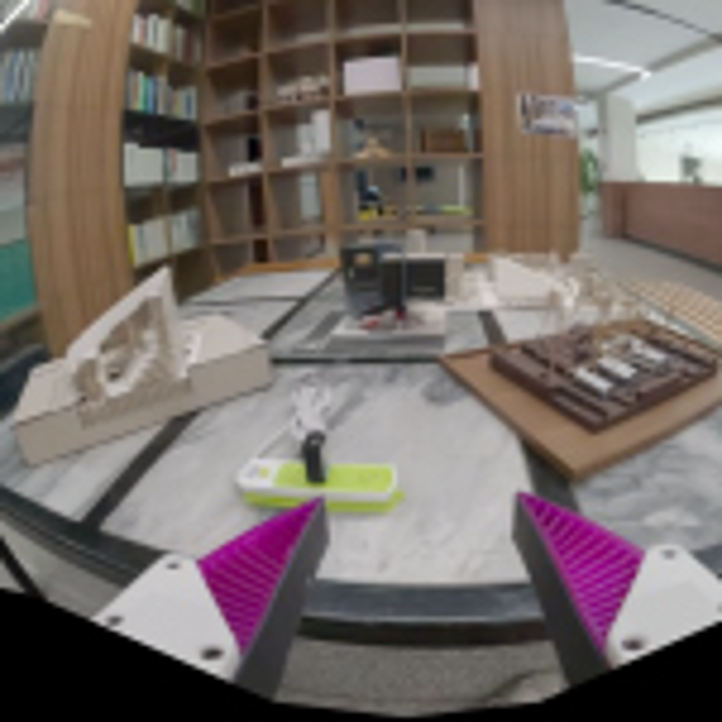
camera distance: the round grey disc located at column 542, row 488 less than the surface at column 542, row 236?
No round grey disc in this image.
Is distance camera to the surface at column 557, row 78 smaller than 430 cm?
Yes.
the depth at the pale grey marbled table located at column 447, row 499? I need it in centimetres. No need to be exact. Digits only.
48
